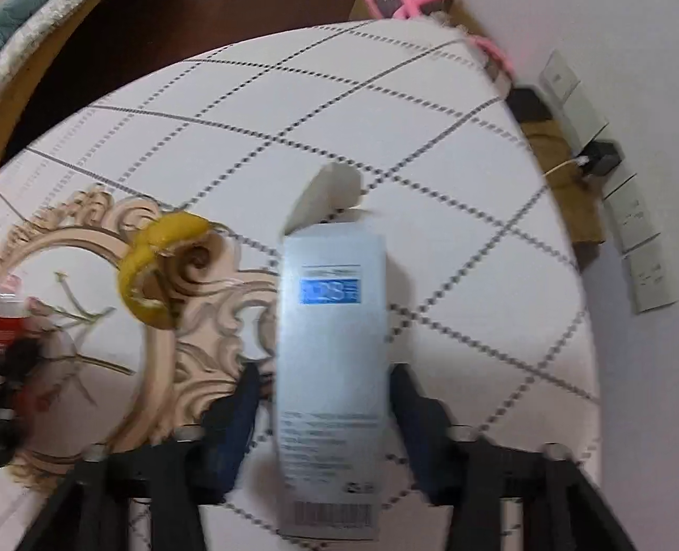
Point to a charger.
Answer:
(601, 157)

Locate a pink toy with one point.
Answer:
(406,0)

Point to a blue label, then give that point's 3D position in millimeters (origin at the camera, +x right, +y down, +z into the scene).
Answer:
(330, 291), at (-3, 5, 103)

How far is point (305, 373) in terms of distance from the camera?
98 mm

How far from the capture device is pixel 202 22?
0.878m

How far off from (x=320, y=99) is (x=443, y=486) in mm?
184

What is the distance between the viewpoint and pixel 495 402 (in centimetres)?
11.7

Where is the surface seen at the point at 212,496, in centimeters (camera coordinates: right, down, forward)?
(-3.0, 5.3, 6.1)

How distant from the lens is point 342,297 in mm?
102

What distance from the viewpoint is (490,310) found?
0.420 feet

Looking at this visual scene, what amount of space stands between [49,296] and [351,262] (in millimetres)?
192

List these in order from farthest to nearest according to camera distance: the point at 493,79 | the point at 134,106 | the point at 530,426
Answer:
the point at 493,79
the point at 134,106
the point at 530,426

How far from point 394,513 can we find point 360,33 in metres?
0.281

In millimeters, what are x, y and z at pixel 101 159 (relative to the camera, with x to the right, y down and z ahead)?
(-162, -82, 169)

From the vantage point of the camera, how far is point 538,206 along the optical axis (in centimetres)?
14.0

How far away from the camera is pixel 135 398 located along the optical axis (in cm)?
12.6

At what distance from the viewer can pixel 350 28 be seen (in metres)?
0.186

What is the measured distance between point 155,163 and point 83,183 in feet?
0.215

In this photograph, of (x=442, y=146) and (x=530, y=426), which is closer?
(x=530, y=426)

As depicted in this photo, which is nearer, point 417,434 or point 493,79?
point 417,434
